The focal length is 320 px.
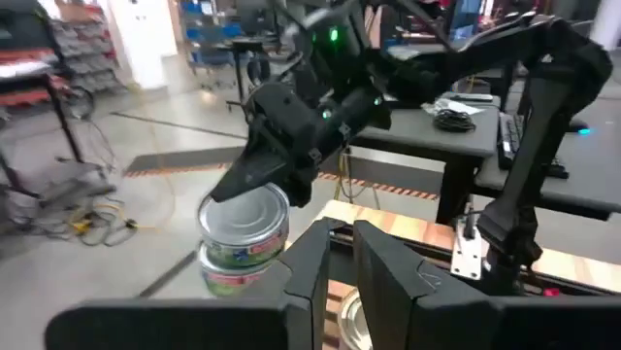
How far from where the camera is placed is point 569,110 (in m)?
0.405

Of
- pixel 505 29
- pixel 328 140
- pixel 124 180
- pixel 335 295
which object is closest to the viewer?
pixel 328 140

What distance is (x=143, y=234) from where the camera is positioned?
6.829 ft

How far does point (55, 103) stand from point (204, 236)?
9.910 ft

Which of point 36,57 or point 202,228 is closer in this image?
point 202,228

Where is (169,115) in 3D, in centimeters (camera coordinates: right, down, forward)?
(-205.3, -90.0, 446.2)

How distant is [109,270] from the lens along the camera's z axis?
1.799 meters

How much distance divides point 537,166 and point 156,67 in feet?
20.347

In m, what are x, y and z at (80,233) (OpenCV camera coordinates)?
(-1.575, 0.374, 2.100)

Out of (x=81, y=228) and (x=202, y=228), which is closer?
(x=202, y=228)

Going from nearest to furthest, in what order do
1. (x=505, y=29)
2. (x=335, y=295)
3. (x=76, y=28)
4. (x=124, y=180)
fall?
(x=505, y=29), (x=335, y=295), (x=124, y=180), (x=76, y=28)

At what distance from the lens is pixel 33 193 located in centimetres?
235.7

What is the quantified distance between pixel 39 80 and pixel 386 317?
310.1 cm

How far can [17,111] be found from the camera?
4.134m

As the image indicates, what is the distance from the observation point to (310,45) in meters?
0.299

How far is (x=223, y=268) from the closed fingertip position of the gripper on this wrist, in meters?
0.196

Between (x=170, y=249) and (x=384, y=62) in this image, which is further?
(x=170, y=249)

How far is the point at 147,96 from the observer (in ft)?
17.448

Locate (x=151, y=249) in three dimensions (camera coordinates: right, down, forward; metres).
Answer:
(-1.008, 0.443, 1.951)

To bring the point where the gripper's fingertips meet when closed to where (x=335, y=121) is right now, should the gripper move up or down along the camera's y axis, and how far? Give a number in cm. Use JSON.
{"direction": "up", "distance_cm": 7.6}

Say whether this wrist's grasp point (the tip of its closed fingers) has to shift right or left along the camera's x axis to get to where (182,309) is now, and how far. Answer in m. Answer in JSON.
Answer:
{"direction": "left", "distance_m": 0.024}

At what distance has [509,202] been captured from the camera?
50.3cm

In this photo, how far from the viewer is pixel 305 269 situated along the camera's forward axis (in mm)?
68

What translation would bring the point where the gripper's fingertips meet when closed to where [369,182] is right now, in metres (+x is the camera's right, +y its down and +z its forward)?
(0.456, 0.013, 2.514)

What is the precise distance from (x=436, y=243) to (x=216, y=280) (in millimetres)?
540

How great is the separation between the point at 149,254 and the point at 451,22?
6.419 feet

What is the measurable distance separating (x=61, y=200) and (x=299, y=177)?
288.8 centimetres
